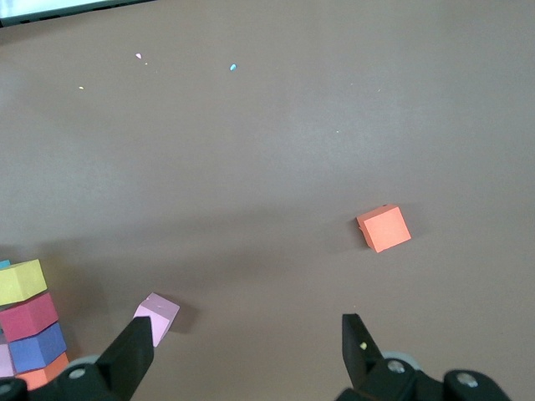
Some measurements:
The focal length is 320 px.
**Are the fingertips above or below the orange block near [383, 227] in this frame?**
The fingertips appear below the orange block near [383, 227] in the frame.

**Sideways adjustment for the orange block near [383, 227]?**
My estimate is 8.0 inches right.

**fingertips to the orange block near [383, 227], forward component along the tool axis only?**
14.5 inches.

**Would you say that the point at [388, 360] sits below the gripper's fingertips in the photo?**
Yes.

